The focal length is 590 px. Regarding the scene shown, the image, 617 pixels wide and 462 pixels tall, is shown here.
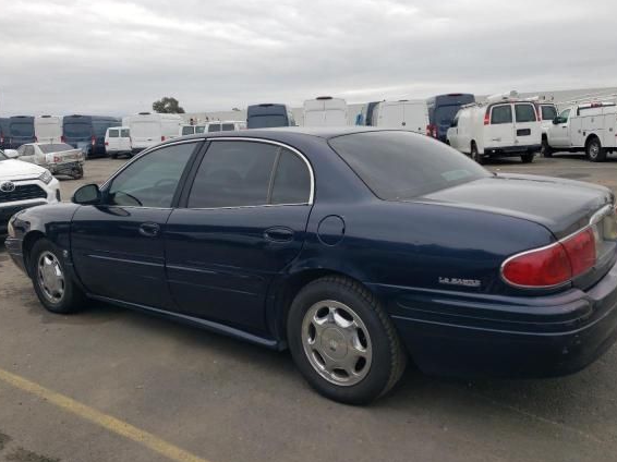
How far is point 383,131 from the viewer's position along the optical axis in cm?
416

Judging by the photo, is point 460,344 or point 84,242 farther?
point 84,242

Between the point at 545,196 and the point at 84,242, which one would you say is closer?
the point at 545,196

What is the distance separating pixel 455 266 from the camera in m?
2.82

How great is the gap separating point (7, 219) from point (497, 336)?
7295mm

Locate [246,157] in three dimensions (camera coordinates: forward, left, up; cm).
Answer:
(390, 41, 49)

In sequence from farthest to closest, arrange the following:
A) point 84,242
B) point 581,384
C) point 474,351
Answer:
point 84,242, point 581,384, point 474,351

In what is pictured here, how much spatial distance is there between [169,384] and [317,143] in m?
1.80

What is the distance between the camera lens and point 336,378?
337 centimetres

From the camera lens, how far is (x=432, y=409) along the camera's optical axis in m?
3.28

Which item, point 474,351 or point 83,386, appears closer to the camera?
point 474,351

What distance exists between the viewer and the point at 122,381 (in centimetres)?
384

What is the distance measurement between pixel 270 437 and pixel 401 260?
1156mm

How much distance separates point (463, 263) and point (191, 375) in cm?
202

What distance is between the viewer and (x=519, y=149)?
59.8 ft

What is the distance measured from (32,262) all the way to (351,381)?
11.5ft

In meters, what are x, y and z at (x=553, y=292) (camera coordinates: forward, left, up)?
(2.72, -1.14, -0.29)

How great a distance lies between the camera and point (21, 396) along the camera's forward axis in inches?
146

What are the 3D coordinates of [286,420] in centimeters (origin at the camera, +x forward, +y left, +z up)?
(325, 12, -105)

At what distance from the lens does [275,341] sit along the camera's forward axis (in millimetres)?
3679

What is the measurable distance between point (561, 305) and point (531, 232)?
361 mm

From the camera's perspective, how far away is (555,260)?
8.90 feet

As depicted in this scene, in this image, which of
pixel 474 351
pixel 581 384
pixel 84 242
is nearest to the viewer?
pixel 474 351
